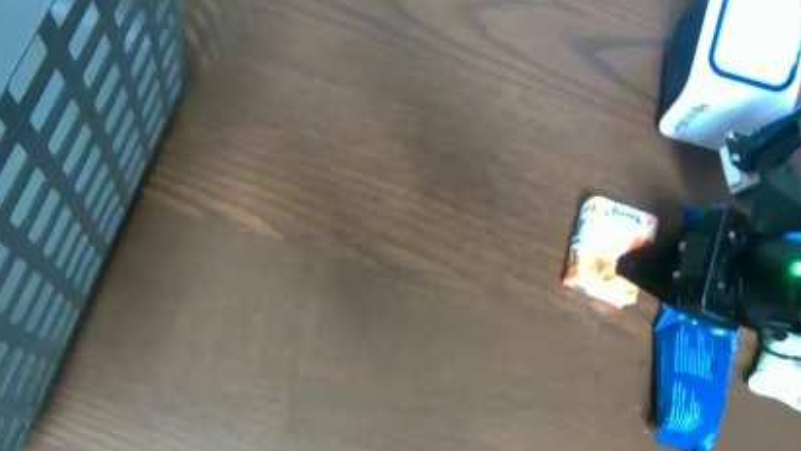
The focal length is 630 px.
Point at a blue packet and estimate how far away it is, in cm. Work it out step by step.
Pixel: (696, 345)
Edge pixels: (656, 379), (725, 393)
Apparent size = sqrt((725 - 656)^2 + (393 - 379)^2) = 70 px
Real size ≈ 4.9 cm
Distance from the camera = focal length * real size / apparent size = 630 * 4.9 / 70 = 44.1 cm
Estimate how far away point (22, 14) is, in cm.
21.6
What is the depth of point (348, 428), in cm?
44.9
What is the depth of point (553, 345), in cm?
48.1
